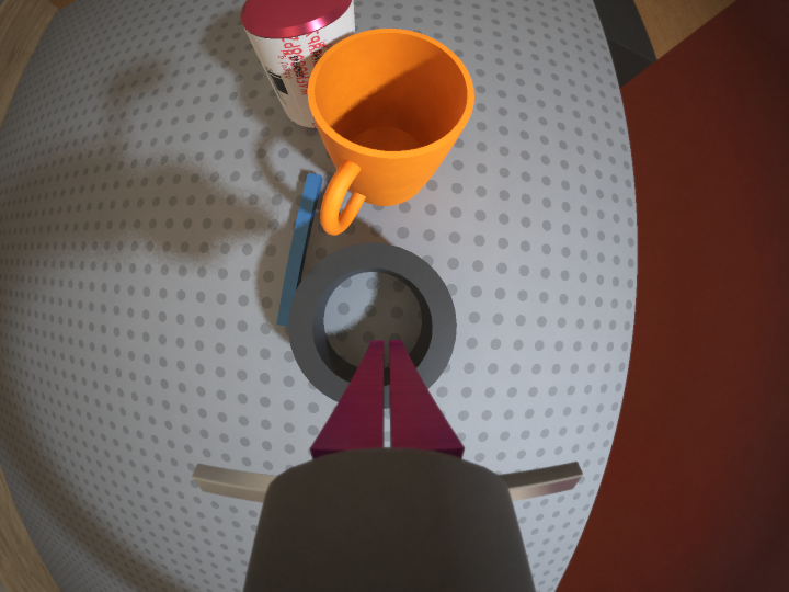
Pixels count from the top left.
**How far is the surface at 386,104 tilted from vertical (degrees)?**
4°

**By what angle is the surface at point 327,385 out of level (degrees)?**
0°

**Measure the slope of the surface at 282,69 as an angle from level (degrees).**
90°

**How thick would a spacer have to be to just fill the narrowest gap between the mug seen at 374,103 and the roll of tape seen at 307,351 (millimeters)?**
9 mm

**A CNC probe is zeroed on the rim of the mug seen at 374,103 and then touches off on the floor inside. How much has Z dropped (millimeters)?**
108 mm

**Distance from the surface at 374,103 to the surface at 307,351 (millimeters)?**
179 mm

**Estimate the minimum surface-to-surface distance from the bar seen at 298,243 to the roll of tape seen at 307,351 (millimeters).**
7 mm

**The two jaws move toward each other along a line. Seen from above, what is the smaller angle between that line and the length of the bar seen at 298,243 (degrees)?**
79°

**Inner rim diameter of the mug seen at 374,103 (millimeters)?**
76 mm

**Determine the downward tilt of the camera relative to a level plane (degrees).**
86°

